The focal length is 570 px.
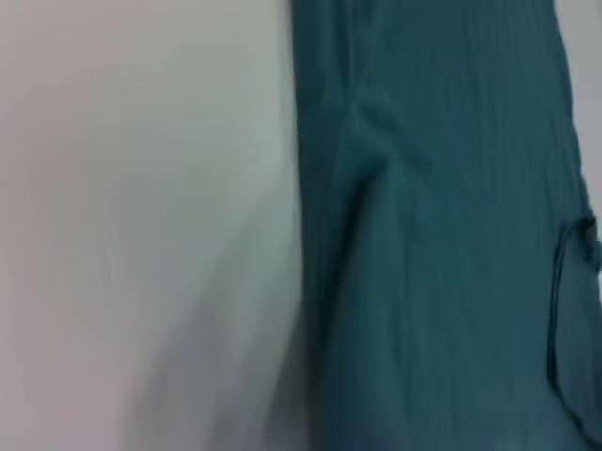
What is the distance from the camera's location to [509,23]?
1.736ft
